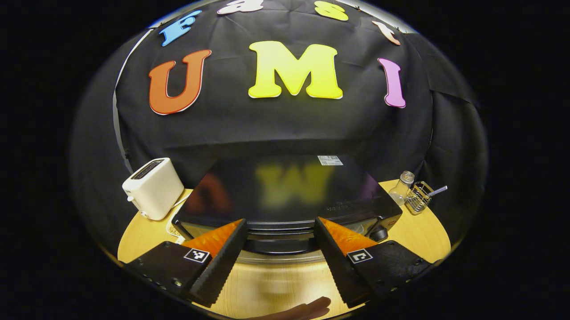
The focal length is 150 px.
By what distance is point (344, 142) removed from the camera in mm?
482

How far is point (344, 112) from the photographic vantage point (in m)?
0.432

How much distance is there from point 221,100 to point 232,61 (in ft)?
0.542

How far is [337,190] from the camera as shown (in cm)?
18.6

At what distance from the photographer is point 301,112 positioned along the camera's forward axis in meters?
0.424

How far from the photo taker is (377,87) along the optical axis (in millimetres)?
389

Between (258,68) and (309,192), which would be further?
(258,68)

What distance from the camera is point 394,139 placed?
490mm

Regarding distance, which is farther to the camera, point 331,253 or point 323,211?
point 323,211

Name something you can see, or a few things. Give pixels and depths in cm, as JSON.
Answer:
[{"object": "electric oven", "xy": [285, 195], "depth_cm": 18.2}]

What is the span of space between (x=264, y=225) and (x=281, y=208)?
3.3cm

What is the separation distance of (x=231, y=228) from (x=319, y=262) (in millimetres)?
222

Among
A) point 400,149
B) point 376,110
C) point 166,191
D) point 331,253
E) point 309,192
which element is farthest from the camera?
point 400,149

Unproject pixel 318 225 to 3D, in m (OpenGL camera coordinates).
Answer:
(0.035, -0.068, -0.123)

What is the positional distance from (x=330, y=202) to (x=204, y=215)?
0.157 m

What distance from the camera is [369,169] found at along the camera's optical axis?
556 mm

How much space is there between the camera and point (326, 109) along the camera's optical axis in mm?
424

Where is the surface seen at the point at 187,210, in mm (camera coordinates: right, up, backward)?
(-124, -69, -147)
